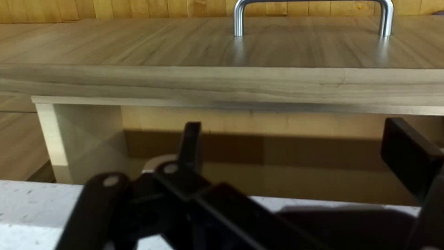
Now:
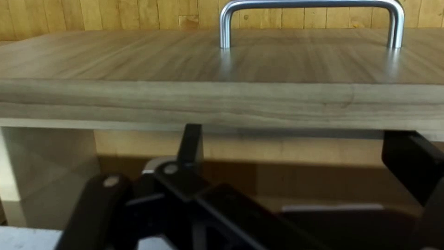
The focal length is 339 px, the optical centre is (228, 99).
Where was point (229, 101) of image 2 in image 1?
[245, 82]
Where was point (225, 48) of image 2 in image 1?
[238, 36]
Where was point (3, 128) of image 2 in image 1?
[54, 105]
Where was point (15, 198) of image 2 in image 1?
[64, 163]
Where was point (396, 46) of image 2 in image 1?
[386, 34]
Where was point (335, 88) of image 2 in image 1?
[330, 72]
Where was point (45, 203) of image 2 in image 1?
[86, 168]
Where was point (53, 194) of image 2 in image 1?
[92, 161]
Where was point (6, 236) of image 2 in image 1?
[65, 191]
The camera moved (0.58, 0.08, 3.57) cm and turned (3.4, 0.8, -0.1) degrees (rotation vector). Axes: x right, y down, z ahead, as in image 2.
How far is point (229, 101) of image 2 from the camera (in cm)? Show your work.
Match in image 1: (245, 82)
Lens distortion: small
Corrected for the turn = (245, 82) rotated by (-3.4, -0.8, 0.1) degrees = (240, 102)
Disparity in x = 240 - 229 = 11 px
Pixels from centre = 240 - 228 = 12 px
Depth = (focal length × move right - pixels from centre × move ahead) / disparity = (339 × 0.58 - 12 × 3.57) / 11 = (196.62 - 42.84) / 11 = 153.78 / 11 = 14.0 cm
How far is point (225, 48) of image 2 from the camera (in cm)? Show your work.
Match in image 1: (238, 36)
Lens distortion: small
Corrected for the turn = (238, 36) rotated by (-3.4, -0.8, 0.1) degrees = (233, 57)
Disparity in y = 57 - 48 = 9 px, too small to triangulate
Estimated depth ≈ 21.0 cm
